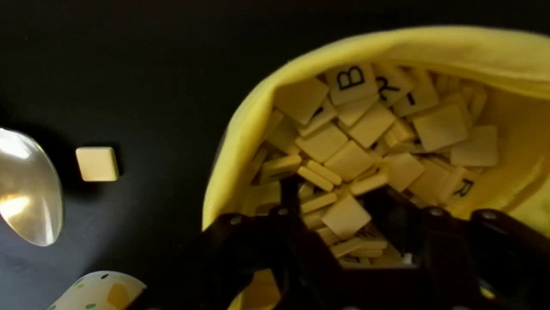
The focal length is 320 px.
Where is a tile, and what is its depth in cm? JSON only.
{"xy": [96, 158], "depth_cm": 16.7}
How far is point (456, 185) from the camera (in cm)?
14.4
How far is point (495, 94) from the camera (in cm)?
13.0
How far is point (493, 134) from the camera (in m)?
0.135
